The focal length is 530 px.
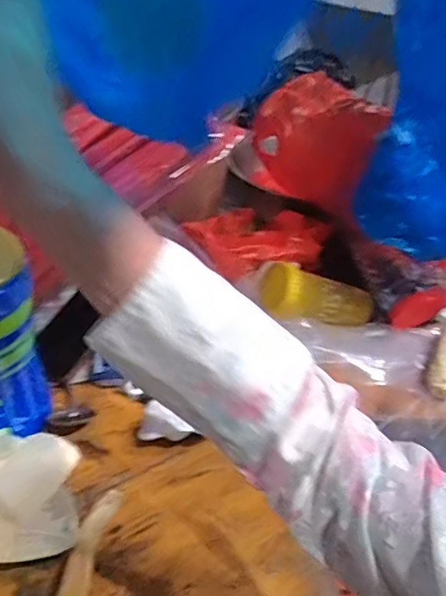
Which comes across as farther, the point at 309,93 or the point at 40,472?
the point at 309,93

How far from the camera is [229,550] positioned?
0.468 metres

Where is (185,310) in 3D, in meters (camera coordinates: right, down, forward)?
(-0.019, 0.007, 0.274)

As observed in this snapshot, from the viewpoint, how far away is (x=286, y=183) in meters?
1.067

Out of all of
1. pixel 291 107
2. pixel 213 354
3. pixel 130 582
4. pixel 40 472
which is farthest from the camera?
pixel 291 107

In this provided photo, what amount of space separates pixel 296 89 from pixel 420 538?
0.821m

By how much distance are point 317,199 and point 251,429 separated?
73.0 cm

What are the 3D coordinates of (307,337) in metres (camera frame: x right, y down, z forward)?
(0.120, 0.057, 0.747)

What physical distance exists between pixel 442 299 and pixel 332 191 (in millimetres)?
279

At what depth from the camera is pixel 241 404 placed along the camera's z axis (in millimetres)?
295

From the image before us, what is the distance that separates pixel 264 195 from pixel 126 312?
0.758 meters

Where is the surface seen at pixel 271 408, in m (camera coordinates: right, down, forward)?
(0.028, 0.064, 0.299)

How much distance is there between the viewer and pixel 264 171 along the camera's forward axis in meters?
1.099

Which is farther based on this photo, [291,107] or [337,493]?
[291,107]

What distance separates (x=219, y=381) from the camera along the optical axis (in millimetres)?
289

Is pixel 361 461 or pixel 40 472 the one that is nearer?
pixel 361 461

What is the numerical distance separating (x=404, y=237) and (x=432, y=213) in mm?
46

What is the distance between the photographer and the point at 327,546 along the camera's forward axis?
0.309 m

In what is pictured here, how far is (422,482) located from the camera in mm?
274

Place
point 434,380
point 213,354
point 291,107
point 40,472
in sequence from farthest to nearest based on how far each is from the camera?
point 291,107
point 434,380
point 40,472
point 213,354

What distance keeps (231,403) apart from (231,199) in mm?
784

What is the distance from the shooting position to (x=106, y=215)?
0.849 feet

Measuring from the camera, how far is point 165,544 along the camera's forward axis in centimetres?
47.0
